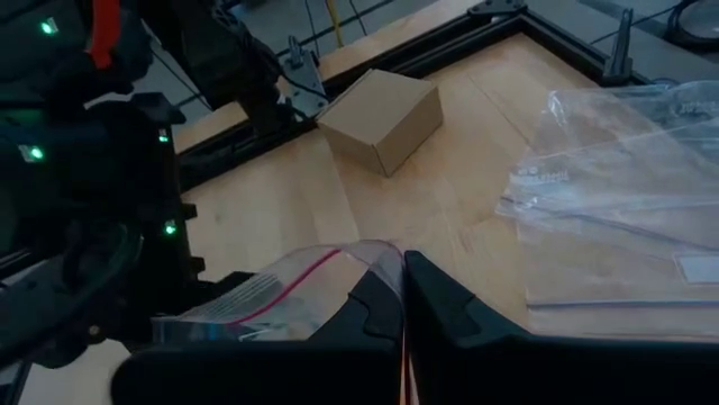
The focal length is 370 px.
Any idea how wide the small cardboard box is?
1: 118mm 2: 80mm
1
